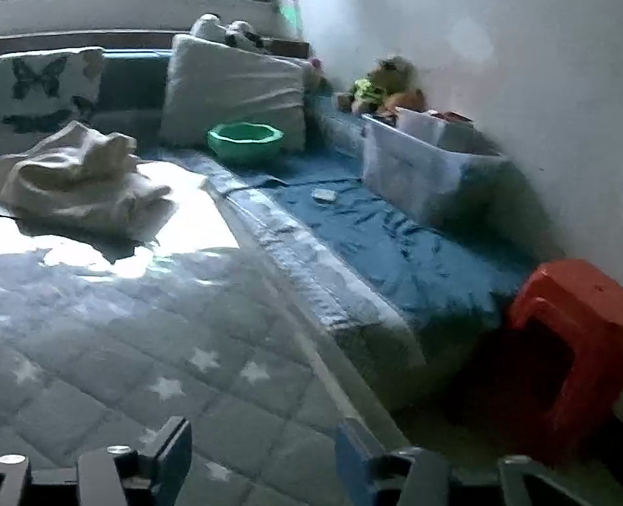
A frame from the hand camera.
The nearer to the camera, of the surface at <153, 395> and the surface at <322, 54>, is the surface at <153, 395>.
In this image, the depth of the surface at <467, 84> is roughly 1.60 meters.
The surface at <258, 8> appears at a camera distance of 2.74 meters.
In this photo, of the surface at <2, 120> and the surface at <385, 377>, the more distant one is the surface at <2, 120>.
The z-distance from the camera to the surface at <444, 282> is 1.16 meters.
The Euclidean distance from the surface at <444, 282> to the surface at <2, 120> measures 1.64 meters.
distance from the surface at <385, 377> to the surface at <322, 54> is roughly 1.86 meters
